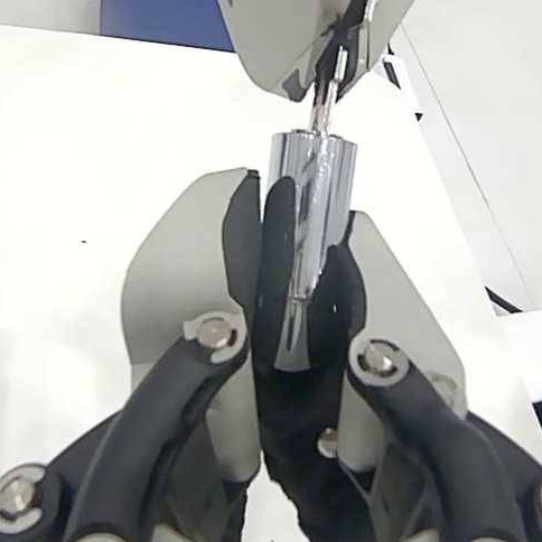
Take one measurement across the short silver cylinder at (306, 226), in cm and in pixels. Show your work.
Actual size ≈ 4.8 cm
Endpoints: (291, 370), (316, 133)
Size in the image = √((316 - 291)² + (370 - 133)²) = 238 px
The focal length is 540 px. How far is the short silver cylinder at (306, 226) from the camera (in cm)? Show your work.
Depth = focal length × actual size / size in the image = 540 × 4.8 / 238 = 10.9 cm
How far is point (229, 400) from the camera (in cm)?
8.5
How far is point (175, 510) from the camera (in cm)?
7.5
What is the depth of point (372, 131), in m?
0.56
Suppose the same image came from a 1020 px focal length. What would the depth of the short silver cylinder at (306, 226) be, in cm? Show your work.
Depth = focal length × actual size / size in the image = 1020 × 4.8 / 238 = 20.6 cm
